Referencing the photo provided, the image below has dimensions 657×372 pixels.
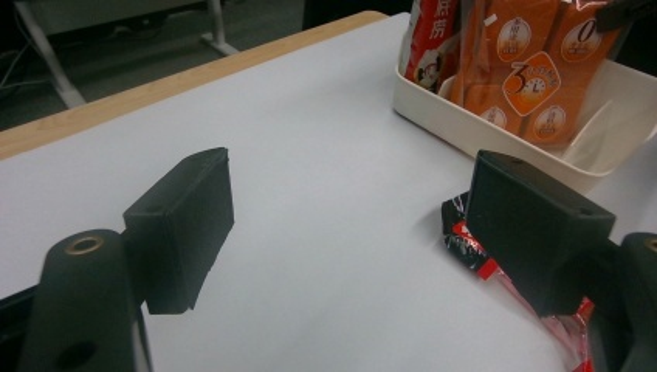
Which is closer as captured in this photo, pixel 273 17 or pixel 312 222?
pixel 312 222

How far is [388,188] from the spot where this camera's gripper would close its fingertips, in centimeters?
21.6

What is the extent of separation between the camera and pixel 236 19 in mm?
2129

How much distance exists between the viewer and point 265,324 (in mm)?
221

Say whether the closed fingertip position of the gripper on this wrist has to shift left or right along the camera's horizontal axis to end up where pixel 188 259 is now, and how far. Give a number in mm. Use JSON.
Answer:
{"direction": "left", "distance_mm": 36}

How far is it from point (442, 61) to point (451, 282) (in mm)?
232

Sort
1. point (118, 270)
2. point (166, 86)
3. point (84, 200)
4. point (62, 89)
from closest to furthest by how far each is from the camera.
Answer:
point (118, 270) → point (84, 200) → point (166, 86) → point (62, 89)

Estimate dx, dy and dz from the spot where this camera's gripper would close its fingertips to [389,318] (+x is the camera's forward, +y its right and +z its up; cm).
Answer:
(12.4, 3.7, -9.6)

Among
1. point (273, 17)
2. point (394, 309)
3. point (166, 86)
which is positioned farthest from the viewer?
point (273, 17)

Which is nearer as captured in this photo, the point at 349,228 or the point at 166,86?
the point at 349,228

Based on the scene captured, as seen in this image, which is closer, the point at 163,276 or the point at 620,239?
the point at 163,276

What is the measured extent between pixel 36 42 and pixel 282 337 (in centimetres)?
163.2

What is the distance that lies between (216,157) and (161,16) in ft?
7.517

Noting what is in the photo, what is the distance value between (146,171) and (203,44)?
1842 millimetres

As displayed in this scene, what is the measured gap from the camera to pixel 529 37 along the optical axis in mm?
301

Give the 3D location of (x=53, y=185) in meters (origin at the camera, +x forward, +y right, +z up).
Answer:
(0.283, -0.233, 0.001)

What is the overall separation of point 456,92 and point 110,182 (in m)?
0.337

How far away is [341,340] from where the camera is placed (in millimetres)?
218

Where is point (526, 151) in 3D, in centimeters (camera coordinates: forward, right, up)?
(29.7, 17.5, 3.1)

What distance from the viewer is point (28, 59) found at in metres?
1.526

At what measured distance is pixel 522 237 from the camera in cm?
8.5

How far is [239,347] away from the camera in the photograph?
0.209 m

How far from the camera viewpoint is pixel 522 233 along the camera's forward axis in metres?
0.085

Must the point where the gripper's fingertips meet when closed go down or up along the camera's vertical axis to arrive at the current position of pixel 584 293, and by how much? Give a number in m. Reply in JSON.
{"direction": "down", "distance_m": 0.029}

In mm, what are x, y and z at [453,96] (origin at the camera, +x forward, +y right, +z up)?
(347, 129, 93)

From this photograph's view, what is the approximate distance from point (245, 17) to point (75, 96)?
3.815 ft

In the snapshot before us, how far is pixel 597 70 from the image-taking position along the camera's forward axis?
324 millimetres
